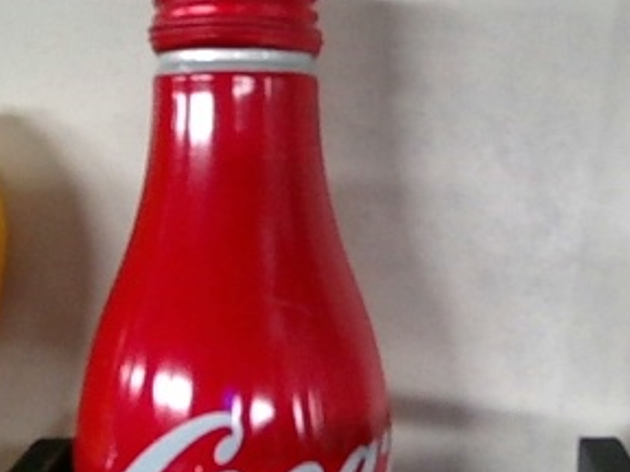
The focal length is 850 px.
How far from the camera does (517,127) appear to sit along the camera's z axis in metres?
0.17

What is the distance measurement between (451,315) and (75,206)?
83 millimetres

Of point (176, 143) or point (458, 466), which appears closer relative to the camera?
point (176, 143)

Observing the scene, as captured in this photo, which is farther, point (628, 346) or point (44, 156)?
point (44, 156)

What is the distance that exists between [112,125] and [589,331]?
10.7 centimetres

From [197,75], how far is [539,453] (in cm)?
10.0

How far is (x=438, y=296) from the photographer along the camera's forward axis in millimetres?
170

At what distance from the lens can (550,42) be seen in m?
0.16

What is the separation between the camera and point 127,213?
0.18 m

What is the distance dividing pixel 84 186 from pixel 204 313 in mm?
70

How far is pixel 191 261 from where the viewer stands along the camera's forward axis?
12.8cm

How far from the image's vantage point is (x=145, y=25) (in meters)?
0.18

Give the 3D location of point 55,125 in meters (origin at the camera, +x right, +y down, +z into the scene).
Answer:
(-0.055, -0.024, 0.183)

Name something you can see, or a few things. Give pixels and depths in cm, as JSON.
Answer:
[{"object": "bottle", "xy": [235, 407], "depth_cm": 12.3}]

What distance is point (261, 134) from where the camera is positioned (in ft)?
0.42

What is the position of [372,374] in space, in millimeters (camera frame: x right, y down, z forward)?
(9, 22, 135)

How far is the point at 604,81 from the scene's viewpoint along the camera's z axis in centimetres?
16.1

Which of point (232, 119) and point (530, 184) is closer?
point (232, 119)
